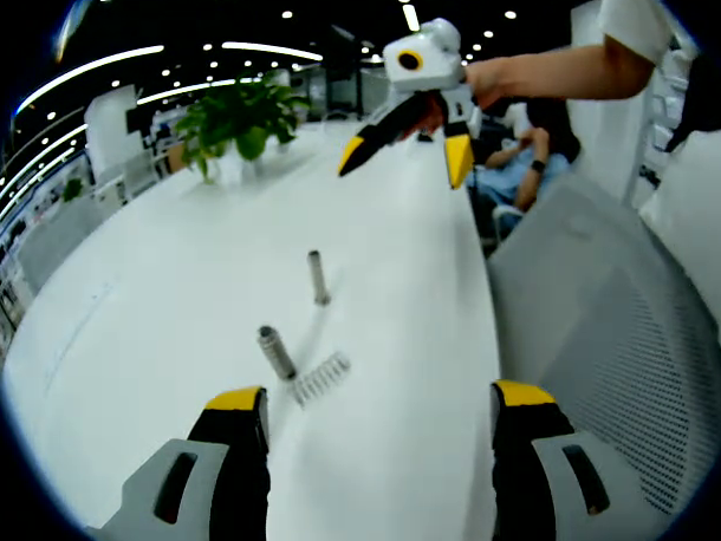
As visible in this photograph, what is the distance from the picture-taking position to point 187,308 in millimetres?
244

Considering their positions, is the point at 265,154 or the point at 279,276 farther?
the point at 265,154

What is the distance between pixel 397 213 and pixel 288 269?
20.2cm

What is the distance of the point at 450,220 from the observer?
0.38 meters

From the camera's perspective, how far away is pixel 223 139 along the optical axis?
1.521 feet

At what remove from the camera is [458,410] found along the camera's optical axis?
158 millimetres

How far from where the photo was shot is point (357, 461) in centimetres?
13.4

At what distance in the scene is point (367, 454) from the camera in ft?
0.45

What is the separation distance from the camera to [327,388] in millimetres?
180

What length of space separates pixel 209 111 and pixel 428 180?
1.807 ft

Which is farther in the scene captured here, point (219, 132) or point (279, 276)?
point (219, 132)

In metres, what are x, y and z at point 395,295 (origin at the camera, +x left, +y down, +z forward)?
(-0.036, 0.026, 0.256)

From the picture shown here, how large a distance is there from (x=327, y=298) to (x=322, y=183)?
347 millimetres

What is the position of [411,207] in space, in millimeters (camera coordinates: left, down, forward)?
(-88, -110, 418)

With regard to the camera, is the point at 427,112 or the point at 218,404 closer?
the point at 218,404

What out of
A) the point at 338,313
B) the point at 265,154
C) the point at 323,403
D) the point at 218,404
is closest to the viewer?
the point at 218,404

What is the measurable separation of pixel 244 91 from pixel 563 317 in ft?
2.25

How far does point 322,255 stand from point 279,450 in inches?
9.05

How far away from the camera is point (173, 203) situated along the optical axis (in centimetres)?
53.5

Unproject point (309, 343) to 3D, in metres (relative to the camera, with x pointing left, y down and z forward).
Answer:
(0.046, 0.064, 0.214)

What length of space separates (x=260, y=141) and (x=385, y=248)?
0.43m

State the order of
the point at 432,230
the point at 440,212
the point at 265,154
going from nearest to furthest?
the point at 432,230
the point at 440,212
the point at 265,154

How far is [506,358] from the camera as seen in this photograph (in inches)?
8.23
